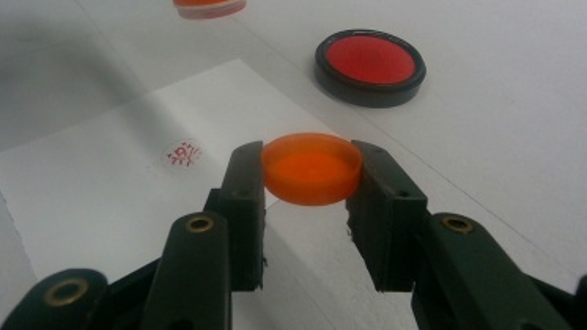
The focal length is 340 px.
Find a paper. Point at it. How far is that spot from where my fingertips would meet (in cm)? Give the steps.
Where the fingertips would meet: at (303, 170), depth ≈ 11.2 cm
Paper: at (99, 184), depth ≈ 15.9 cm
Ahead = object depth − fingertip depth = 15.9 − 11.2 = 4.7 cm
Right of the fingertips ≈ -9.1 cm
Down from the fingertips ≈ 1.0 cm
Total distance = √(ahead² + right² + down²) = √(4.7² + (-9.1)² + 1.0²) = 10.3 cm
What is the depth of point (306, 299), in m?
0.128
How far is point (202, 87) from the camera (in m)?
0.209
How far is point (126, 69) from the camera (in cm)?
21.8
